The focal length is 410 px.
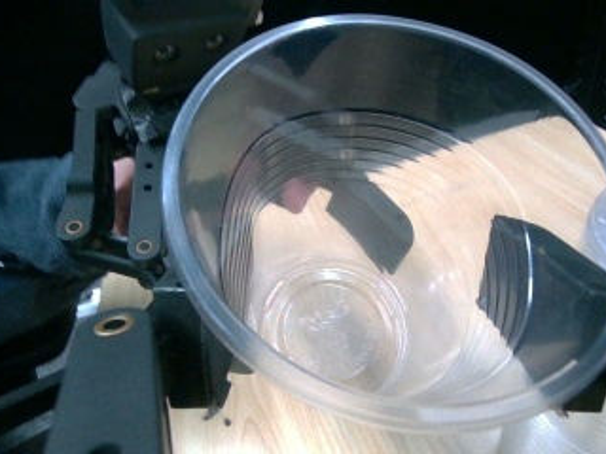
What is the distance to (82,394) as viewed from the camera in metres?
0.057

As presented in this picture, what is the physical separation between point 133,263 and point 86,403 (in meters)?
0.080

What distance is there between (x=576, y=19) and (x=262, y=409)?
1384mm

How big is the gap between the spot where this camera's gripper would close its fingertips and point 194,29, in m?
0.106

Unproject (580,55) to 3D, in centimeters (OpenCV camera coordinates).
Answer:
(85.3, -52.7, 120.4)

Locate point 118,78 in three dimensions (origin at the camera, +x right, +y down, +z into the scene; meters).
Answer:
(-0.075, -0.061, 0.172)

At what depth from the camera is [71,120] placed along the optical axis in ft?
3.001

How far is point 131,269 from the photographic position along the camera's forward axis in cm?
13.4

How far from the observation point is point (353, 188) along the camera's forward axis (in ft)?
0.476

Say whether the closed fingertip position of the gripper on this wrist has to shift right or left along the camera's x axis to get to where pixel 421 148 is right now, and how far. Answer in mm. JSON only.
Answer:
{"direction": "right", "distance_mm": 21}

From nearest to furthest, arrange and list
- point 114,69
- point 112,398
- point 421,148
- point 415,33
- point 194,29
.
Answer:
point 112,398 < point 415,33 < point 421,148 < point 194,29 < point 114,69

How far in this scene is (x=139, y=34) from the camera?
5.63 inches

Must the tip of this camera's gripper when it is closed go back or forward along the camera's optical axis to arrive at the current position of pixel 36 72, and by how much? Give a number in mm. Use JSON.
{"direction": "forward", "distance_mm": 743}

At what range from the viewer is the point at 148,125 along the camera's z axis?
162 mm

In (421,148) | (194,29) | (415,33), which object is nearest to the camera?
(415,33)

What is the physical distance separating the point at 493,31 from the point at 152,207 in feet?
4.012

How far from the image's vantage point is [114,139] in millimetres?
171

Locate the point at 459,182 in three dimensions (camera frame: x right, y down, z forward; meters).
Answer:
(0.048, -0.014, 0.122)

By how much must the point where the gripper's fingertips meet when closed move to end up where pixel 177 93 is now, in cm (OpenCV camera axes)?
(-6.9, -6.3, 6.7)

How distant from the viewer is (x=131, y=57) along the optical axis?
15.0 centimetres

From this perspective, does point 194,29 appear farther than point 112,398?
Yes

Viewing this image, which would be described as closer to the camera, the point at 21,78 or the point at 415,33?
the point at 415,33

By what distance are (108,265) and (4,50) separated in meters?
0.923

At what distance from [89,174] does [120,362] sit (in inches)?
3.88

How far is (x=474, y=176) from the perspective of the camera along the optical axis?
0.117 m

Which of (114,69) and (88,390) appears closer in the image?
(88,390)
